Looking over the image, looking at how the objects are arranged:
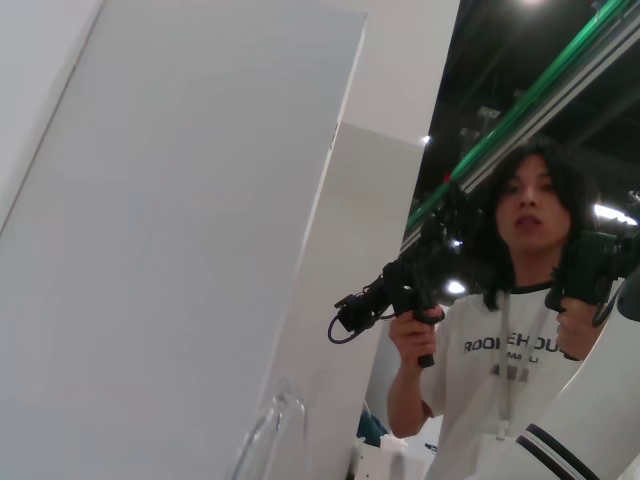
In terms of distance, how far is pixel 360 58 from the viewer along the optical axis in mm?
2049

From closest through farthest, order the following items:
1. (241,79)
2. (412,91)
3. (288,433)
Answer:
(241,79) < (288,433) < (412,91)

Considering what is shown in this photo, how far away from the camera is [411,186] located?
195.0cm

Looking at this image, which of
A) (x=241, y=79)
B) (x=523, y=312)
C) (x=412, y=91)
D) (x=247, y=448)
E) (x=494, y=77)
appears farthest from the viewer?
(x=494, y=77)

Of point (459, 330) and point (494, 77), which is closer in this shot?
point (459, 330)

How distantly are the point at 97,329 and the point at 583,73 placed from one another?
9.778ft

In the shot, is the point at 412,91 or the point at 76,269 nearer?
the point at 76,269

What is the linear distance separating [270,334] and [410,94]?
1440 millimetres

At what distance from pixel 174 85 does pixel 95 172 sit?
16.7 centimetres

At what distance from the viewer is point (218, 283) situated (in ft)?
2.616

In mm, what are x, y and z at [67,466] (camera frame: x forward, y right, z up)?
(719, -288, -262)

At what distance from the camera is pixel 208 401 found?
75.7cm

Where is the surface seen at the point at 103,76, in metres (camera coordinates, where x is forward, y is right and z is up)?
(0.865, -0.296, 0.234)

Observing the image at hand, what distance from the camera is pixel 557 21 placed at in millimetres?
3490

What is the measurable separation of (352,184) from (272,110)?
42.10 inches

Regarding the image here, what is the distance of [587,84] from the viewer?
3.109 m

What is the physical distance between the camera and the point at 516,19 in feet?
11.820

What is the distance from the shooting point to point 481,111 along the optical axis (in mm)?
4415

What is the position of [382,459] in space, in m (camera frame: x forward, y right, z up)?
(1.693, 0.189, -0.601)

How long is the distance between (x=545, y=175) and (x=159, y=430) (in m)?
0.748

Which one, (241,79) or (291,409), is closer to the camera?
(241,79)

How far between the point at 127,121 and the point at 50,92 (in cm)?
10.7

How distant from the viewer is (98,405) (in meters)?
0.740
